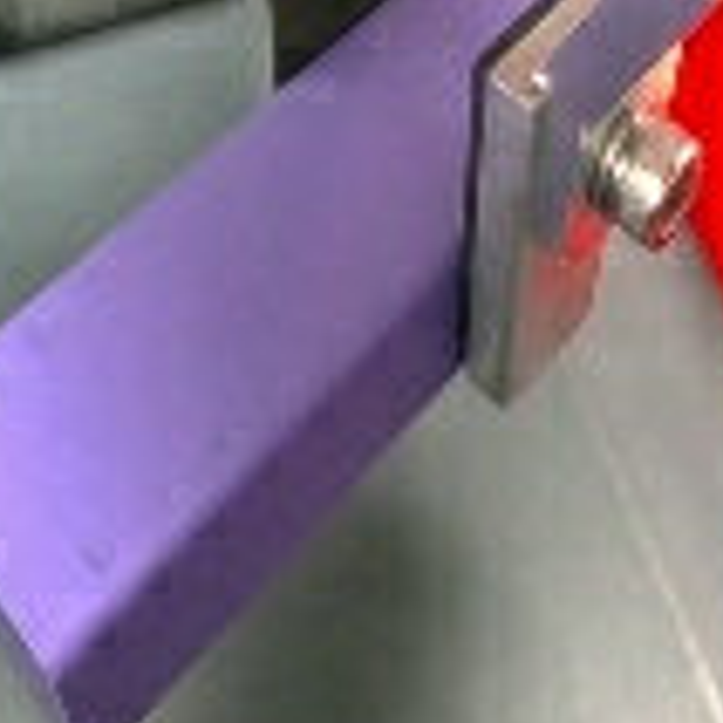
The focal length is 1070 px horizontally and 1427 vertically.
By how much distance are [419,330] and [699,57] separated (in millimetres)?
140

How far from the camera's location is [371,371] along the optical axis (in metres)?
0.12

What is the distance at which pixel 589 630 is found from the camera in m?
0.20

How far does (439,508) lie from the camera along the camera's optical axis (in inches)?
8.56

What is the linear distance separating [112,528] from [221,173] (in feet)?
0.12

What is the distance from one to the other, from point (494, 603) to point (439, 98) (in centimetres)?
9.6

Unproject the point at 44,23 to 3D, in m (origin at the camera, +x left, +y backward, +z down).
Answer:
(0.081, -0.275, -0.065)

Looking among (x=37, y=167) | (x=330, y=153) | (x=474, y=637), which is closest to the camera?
(x=330, y=153)

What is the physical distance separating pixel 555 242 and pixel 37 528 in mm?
61

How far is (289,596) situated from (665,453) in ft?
0.27

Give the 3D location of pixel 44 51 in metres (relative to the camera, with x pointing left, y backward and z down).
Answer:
(0.082, -0.280, -0.060)

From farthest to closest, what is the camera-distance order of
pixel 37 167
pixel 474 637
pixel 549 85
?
pixel 37 167, pixel 474 637, pixel 549 85

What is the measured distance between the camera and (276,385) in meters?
0.11

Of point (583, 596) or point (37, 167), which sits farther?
point (37, 167)

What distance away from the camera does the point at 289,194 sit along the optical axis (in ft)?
0.41

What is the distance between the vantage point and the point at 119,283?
118 millimetres

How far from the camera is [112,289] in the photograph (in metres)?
0.12

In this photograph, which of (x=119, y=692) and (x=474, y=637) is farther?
(x=474, y=637)

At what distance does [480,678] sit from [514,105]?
0.375 feet

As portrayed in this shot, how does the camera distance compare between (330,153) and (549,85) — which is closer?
(549,85)

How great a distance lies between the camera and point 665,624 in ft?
0.68

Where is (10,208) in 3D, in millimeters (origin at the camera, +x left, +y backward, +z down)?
(83, -254, -27)

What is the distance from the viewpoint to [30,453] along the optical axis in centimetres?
10.7
